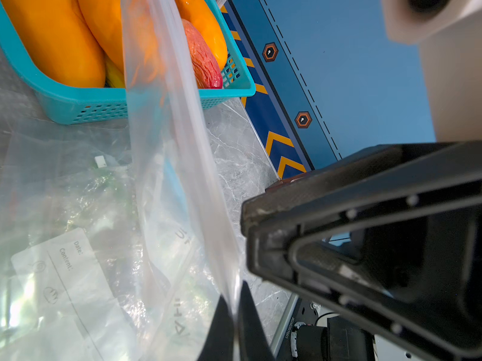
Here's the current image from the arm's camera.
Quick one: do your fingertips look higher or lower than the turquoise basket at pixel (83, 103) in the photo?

lower

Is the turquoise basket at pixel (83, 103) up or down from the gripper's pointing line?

up

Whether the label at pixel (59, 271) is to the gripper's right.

no

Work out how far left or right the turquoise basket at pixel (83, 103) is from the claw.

12.7 cm to the left

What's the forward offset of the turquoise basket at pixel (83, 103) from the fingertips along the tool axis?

11.4 cm

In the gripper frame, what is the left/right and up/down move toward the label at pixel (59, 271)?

17.3 cm to the left; 7.9 cm down

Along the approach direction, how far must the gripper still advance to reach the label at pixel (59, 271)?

7.5 cm

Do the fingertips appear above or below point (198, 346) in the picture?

above

